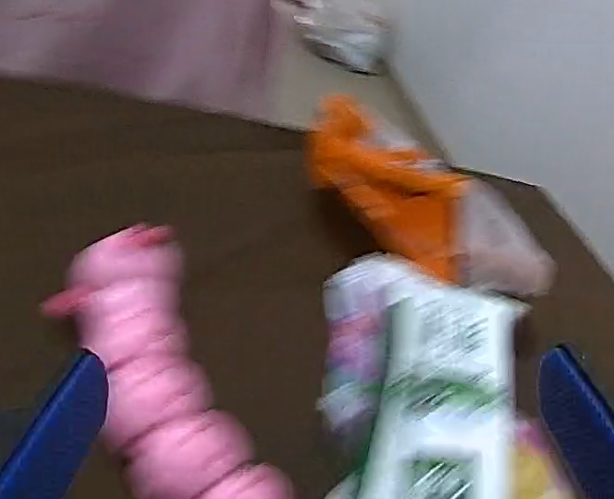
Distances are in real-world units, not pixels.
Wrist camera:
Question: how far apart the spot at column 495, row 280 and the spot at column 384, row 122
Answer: 1380 mm.

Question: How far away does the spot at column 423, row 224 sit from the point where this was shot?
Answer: 292 mm.

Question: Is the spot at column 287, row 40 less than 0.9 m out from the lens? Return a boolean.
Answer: False

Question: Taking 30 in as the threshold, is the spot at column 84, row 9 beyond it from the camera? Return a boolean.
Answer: False

